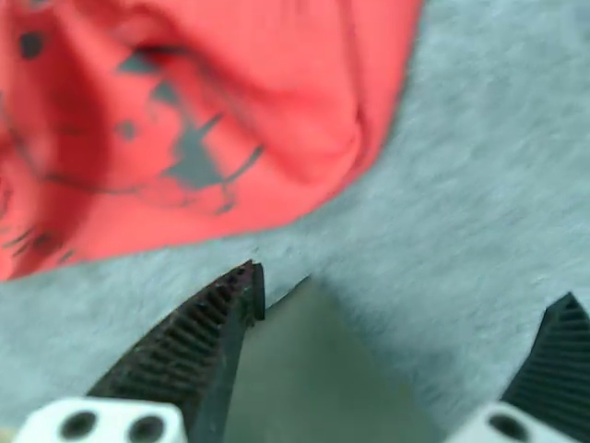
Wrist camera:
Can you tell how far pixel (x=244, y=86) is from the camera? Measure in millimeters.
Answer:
191 millimeters
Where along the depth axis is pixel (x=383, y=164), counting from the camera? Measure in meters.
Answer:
0.207 meters
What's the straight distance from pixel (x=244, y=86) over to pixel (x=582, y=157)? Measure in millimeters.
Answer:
171 millimeters
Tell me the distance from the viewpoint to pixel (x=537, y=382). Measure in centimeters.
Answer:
8.6 centimeters
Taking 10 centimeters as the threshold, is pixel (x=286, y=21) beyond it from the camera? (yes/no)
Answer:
yes
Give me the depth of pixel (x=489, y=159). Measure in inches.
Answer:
8.2 inches
